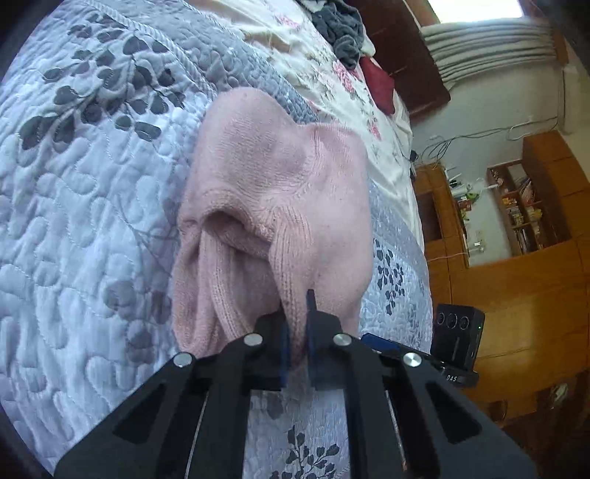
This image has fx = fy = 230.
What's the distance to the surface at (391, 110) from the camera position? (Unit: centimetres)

Close to 105.9 cm.

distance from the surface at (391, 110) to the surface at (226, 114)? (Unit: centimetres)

The distance is about 125.7 cm.

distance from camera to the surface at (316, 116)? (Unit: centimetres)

About 40.2 cm.

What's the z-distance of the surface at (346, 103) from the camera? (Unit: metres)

Looks like 0.604 m.

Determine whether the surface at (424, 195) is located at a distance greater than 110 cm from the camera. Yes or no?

Yes.

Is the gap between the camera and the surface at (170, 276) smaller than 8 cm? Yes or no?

No.

